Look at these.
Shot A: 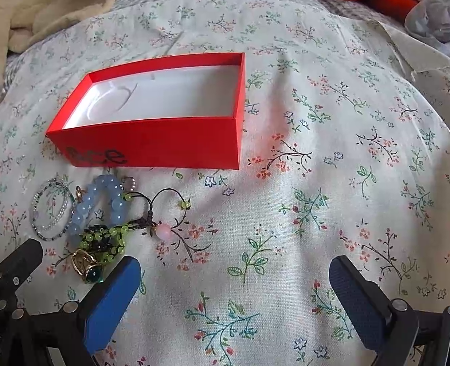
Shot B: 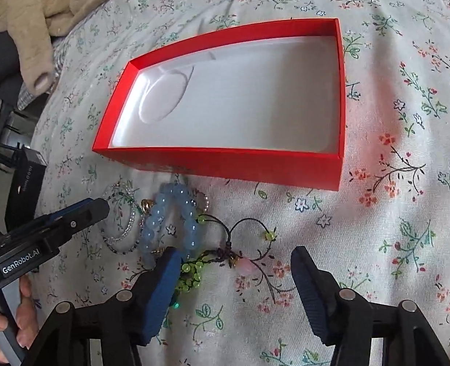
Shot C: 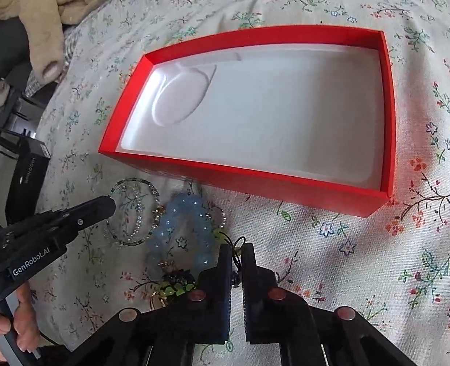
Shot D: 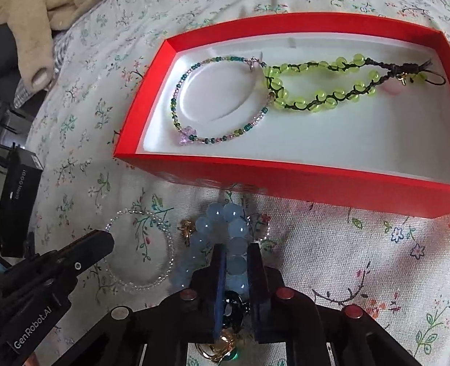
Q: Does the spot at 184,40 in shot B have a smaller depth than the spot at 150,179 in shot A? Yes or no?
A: yes
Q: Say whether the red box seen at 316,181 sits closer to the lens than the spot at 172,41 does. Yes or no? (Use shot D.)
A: yes
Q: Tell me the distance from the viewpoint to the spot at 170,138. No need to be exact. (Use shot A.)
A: 6 in
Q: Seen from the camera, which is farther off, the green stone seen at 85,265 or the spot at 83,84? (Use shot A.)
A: the spot at 83,84
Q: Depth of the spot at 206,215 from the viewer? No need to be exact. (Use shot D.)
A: 6 in
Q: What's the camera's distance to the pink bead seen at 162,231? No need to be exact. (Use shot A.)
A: 6 in
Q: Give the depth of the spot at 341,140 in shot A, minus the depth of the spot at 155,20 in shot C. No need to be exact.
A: -4 in
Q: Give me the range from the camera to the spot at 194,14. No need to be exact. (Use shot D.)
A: 9 in
